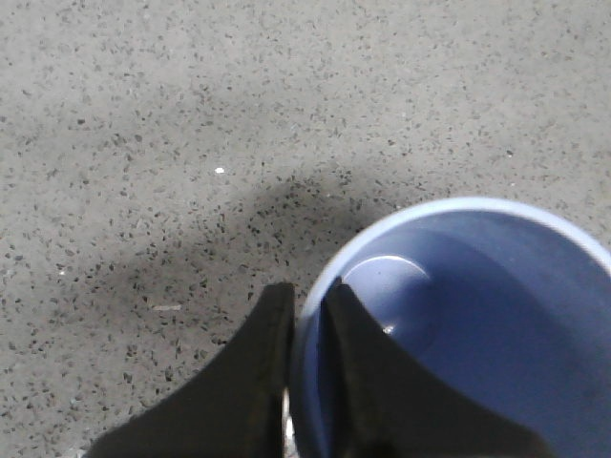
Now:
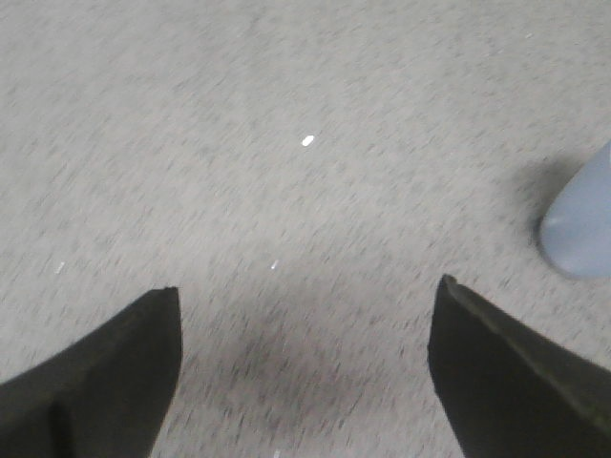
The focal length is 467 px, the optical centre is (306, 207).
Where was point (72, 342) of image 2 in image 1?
out of view
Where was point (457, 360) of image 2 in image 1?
on the gripper
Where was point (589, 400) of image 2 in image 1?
on the gripper
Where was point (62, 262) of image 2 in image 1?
out of view
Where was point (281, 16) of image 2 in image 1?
out of view
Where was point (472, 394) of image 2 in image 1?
on the gripper
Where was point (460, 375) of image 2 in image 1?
on the gripper
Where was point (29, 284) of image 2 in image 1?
out of view
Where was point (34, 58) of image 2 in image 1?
out of view
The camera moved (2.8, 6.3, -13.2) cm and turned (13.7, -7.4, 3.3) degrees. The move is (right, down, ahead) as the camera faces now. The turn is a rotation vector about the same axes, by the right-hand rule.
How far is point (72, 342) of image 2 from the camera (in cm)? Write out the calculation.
Same point in image 1: out of view, so can't triangulate
Depth ≈ 28.7 cm
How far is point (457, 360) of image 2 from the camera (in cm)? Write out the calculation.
Same point in image 1: it moves with the camera, so can't triangulate
Depth ≈ 10.3 cm
